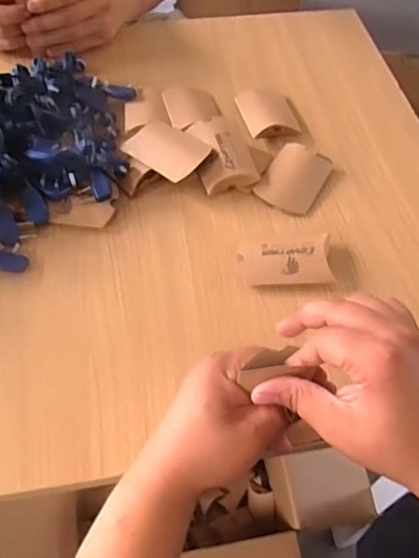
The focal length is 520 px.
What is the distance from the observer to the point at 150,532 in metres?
0.30

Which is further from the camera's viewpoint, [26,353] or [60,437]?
[26,353]

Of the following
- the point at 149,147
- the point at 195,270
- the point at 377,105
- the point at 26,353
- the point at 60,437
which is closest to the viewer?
the point at 60,437

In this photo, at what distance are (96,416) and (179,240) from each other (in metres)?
0.18

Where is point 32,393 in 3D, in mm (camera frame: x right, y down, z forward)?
(-140, 91, 417)

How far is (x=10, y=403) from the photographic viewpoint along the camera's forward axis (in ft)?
1.35

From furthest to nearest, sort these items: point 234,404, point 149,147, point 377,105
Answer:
point 377,105 → point 149,147 → point 234,404

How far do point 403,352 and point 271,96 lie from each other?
0.43 meters

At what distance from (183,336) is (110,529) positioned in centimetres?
17.1

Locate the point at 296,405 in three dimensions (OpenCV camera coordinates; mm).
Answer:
(54, 78, 318)

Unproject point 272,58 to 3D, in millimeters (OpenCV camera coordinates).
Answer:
(82, -288, 682)

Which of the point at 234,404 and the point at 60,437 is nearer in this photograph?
the point at 234,404

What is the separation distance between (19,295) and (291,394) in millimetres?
273

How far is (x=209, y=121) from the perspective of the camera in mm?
561

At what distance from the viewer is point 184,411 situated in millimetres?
335

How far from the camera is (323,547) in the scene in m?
1.02

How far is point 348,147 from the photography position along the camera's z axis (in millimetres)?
586

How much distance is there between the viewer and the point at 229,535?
843 mm

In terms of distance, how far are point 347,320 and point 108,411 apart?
0.660 feet

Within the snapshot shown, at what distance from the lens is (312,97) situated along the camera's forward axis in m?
0.64

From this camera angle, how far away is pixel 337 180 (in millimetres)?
551

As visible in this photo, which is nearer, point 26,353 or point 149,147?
point 26,353

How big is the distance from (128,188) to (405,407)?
1.164 feet
